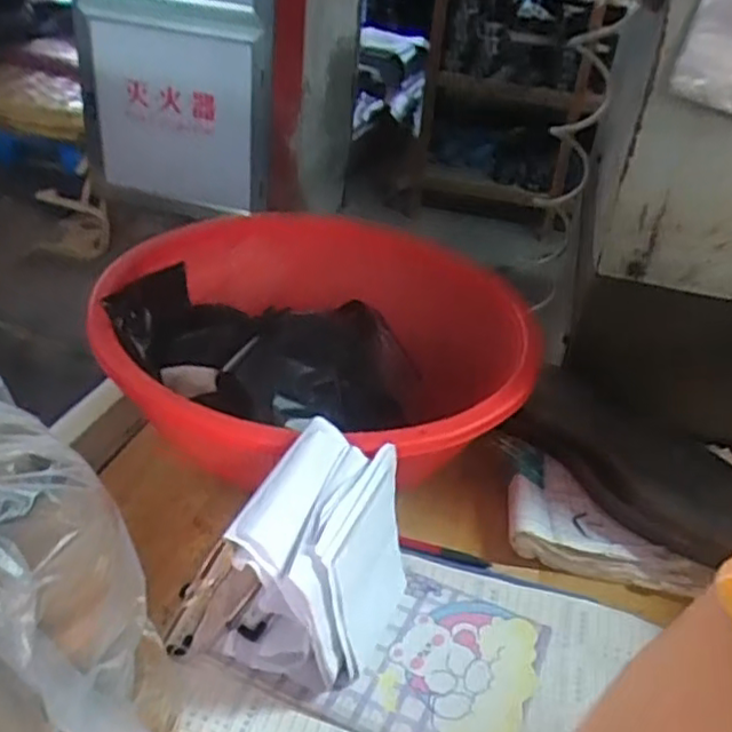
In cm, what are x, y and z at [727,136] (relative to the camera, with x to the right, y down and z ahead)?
(30.9, -19.6, 63.1)

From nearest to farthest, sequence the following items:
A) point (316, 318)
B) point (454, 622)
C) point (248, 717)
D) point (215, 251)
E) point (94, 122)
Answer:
1. point (248, 717)
2. point (454, 622)
3. point (316, 318)
4. point (215, 251)
5. point (94, 122)

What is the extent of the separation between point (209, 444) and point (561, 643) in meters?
0.303

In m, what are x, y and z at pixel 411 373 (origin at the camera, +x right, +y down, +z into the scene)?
(0.044, 0.007, 0.726)

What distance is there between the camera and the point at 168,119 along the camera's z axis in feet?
7.780

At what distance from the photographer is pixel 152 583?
57.4 cm

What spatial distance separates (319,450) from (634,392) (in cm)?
42.4

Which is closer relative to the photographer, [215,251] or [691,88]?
[691,88]

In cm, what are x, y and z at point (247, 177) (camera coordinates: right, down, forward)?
(-37.6, -59.8, 234.7)

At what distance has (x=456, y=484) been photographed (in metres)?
0.684

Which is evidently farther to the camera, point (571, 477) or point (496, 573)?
point (571, 477)

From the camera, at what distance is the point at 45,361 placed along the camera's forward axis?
2.104 meters

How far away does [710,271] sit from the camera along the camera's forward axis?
0.702m

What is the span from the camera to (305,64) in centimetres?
229.1

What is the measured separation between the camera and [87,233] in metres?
2.760

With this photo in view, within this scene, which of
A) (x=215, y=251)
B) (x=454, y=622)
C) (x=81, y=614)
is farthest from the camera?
(x=215, y=251)

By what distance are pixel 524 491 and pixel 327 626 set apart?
28.5 cm

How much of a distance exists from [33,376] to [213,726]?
1871 millimetres

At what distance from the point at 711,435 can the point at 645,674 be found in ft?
1.876

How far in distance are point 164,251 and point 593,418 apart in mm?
500

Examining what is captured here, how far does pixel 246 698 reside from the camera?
0.493 meters

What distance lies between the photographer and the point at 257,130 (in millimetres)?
2209

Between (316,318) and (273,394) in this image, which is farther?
(316,318)
